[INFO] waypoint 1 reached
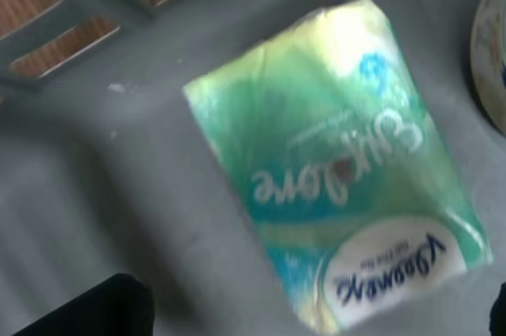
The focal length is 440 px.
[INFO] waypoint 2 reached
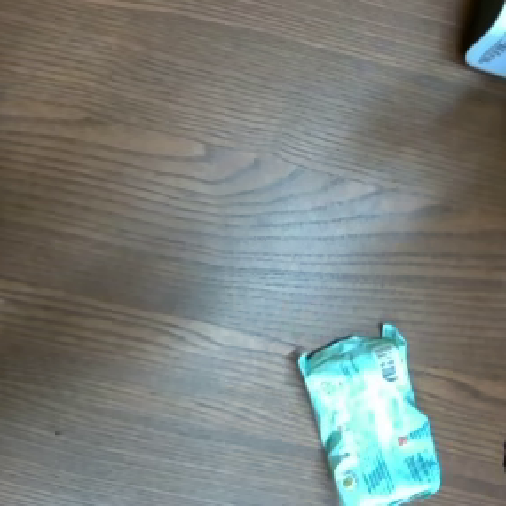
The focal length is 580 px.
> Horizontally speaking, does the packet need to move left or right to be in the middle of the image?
left
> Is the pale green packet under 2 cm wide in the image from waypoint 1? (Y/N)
N
